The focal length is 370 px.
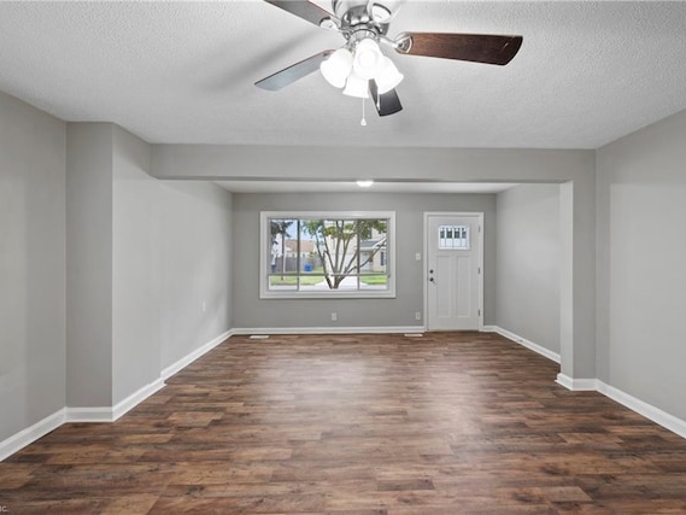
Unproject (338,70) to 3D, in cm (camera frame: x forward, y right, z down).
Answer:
(153, -2, -77)

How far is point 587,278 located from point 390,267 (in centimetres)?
313

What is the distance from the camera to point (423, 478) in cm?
216

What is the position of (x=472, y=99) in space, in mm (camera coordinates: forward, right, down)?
(2450, 864, -1055)

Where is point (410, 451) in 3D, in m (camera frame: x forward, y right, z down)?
(2.45, 0.45, 1.29)

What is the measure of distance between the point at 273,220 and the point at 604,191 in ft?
15.2

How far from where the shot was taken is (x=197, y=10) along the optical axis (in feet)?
5.25

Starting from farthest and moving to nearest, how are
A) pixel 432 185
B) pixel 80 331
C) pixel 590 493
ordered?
1. pixel 432 185
2. pixel 80 331
3. pixel 590 493

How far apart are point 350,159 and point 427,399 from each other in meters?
2.33

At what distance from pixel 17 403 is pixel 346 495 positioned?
89.7 inches

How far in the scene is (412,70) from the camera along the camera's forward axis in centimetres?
209

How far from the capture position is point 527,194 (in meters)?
5.18

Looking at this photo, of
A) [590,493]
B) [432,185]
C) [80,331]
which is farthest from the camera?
[432,185]

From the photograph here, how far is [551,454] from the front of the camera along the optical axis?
2398mm

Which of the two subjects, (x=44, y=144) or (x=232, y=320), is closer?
(x=44, y=144)

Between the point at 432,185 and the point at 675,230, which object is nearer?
the point at 675,230

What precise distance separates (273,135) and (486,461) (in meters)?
2.95

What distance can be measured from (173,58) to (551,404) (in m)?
3.78

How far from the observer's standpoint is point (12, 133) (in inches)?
98.2

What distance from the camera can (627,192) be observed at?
3.15 m

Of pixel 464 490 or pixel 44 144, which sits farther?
pixel 44 144

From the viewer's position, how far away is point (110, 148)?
2.98 metres

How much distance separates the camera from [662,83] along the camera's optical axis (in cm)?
219
